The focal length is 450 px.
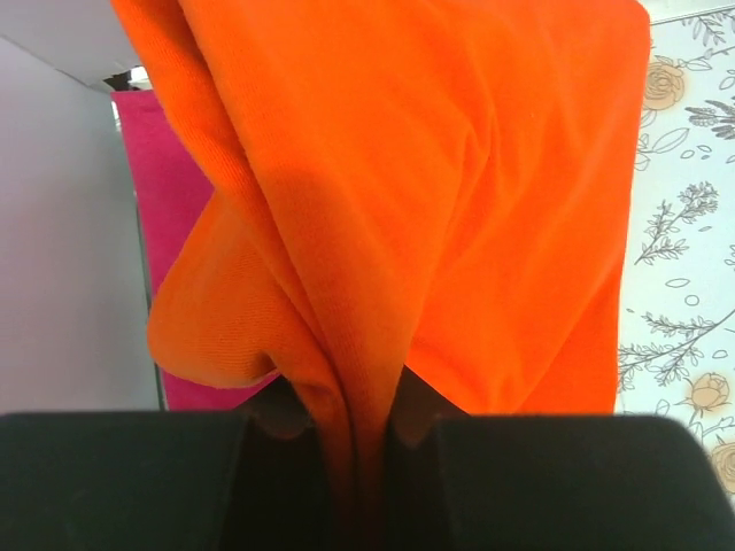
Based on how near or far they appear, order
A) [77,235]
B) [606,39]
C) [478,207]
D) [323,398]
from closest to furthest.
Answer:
1. [323,398]
2. [478,207]
3. [606,39]
4. [77,235]

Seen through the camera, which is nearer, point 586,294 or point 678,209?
point 586,294

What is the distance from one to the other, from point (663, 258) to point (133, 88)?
0.332 metres

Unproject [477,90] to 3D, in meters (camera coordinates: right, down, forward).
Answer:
(0.042, -0.068, 0.160)

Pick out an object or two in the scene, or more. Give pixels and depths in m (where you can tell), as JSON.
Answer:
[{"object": "pink t-shirt", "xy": [172, 195], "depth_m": 0.252}, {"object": "orange t-shirt", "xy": [436, 207]}]

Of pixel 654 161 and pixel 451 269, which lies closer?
pixel 451 269

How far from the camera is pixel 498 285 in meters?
0.194

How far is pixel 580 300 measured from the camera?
210 mm

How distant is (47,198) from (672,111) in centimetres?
33.6

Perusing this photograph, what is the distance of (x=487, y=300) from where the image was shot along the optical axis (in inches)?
7.48

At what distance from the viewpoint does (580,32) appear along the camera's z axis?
20.2 cm

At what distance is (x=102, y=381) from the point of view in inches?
10.17

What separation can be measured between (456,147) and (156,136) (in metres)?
0.180

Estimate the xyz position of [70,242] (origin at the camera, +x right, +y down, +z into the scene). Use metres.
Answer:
(-0.162, -0.021, 0.250)

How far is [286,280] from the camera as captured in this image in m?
0.088

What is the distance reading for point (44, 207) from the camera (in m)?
0.236

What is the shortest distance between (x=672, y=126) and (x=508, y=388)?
0.169 metres

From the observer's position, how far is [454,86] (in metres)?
0.157
